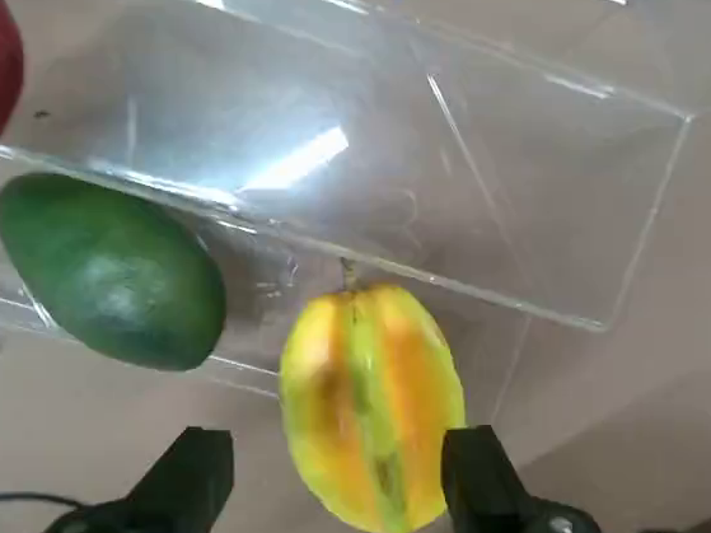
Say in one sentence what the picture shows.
The picture shows a gripper's view of a star fruit and a green fruit beside clear plastic containers on a beige surface.
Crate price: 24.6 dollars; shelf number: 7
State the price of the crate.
The crate price is 24.6 dollars.
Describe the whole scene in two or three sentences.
A yellow and orange star fruit sits between two black gripper fingers, with a smooth dark green fruit to its left. Clear plastic containers lie on a plain beige surface, and part of a dark red object shows at the upper left edge.
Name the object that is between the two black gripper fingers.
The yellow star fruit
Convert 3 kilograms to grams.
3 kilograms is 3000 grams.
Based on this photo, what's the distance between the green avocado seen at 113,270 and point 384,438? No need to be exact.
Around 0.11 metres, point to point.
